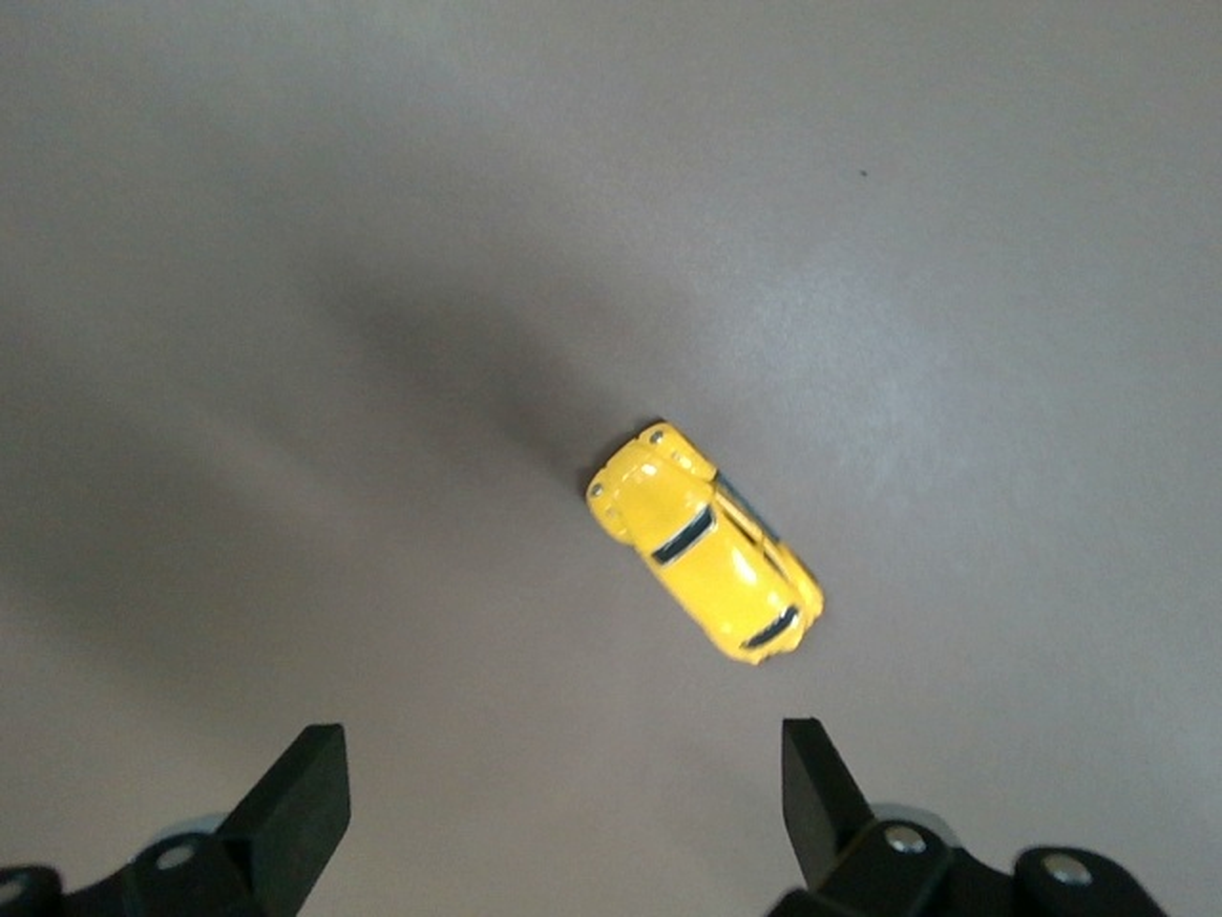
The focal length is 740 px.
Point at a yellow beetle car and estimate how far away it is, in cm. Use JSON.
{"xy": [659, 497], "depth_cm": 27.6}
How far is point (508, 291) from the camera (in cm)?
29.1
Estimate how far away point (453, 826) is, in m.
0.341
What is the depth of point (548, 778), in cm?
33.3
